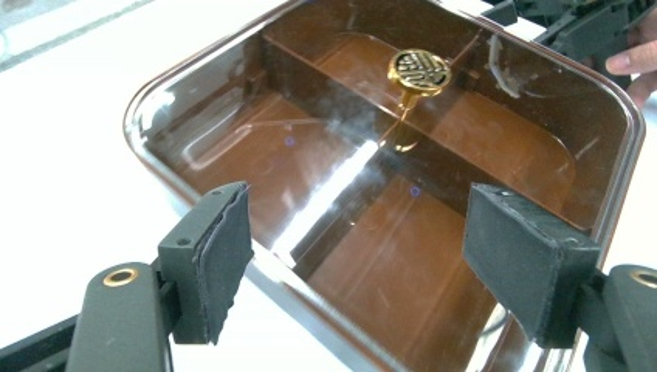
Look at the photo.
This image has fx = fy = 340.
How far into the scene is the lid located at (372, 186), counting from the camera? about 9.7 in
In this picture, how far from the camera is the point at (90, 14)? about 13.1 in
Next, the distance between the lid located at (372, 186) and the point at (103, 87). about 9.5 in
Please report the distance between the lens and the point at (364, 106). about 9.1 in
the depth at the point at (103, 87)? about 11.1 in
the depth at the point at (222, 47)? about 9.1 in
What depth does the camera see the point at (251, 138) at? about 10.2 in
